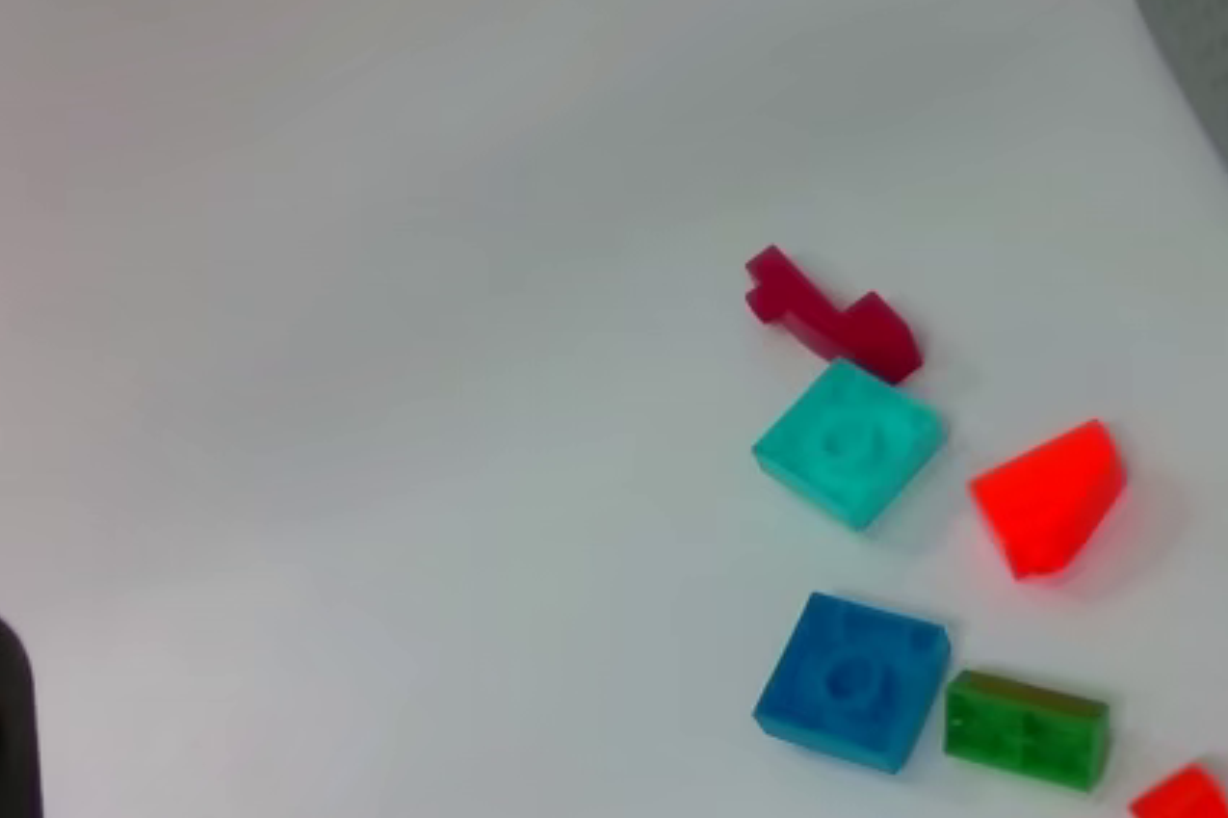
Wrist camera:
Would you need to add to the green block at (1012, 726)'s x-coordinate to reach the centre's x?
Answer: No.
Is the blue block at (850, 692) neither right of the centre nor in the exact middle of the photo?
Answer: No.
